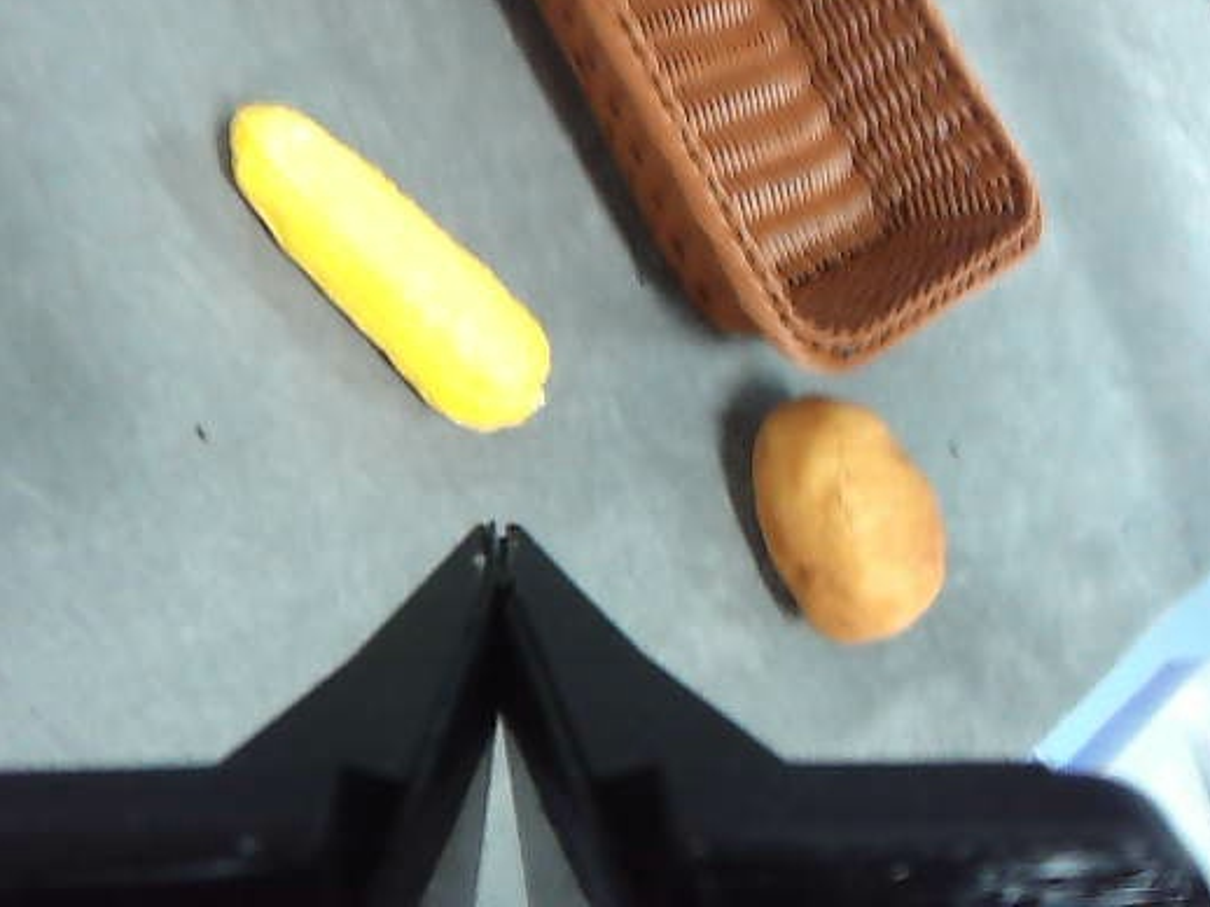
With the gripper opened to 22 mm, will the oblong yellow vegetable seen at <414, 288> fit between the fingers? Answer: No
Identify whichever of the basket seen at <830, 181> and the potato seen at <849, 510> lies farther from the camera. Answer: The basket
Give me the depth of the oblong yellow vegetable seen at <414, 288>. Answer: 33.4 cm
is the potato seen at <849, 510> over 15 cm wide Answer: No
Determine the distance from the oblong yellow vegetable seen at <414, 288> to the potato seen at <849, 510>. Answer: 17.6 cm
